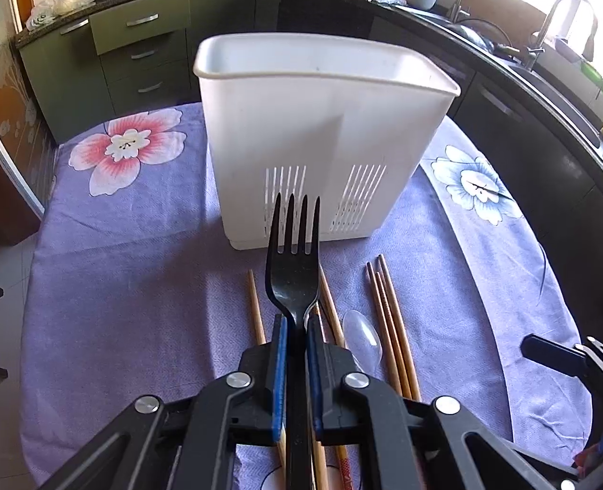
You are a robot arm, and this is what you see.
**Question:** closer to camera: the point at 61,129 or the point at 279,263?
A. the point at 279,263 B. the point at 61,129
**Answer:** A

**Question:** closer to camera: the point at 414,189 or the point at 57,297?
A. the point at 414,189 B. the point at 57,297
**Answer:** B

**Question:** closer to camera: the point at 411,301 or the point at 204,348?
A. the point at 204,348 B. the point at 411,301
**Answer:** A

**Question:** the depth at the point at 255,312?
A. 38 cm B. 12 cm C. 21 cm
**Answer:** C

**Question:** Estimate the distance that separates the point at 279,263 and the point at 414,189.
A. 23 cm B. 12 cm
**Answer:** A

